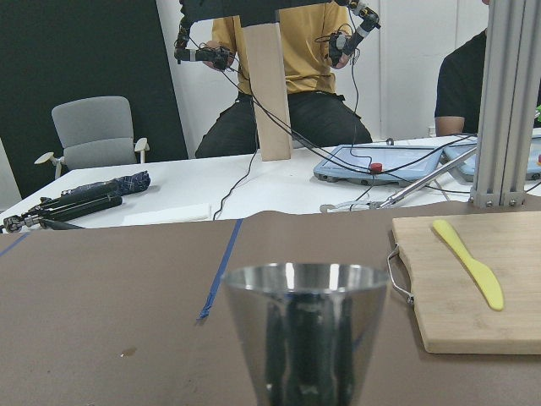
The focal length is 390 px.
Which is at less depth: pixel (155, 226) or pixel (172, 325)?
Pixel (172, 325)
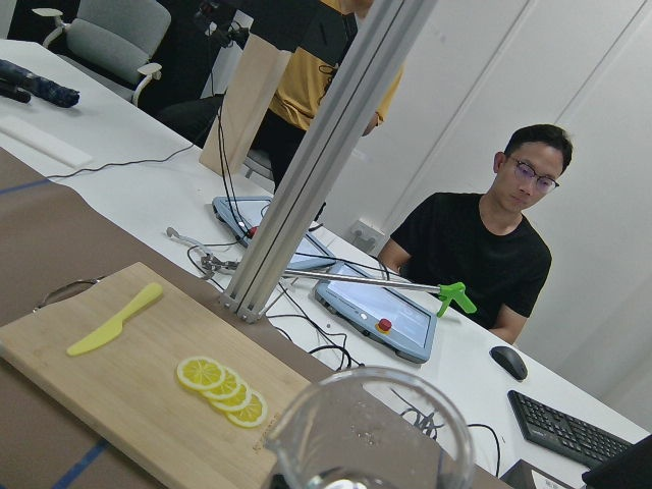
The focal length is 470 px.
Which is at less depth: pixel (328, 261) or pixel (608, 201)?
Pixel (328, 261)
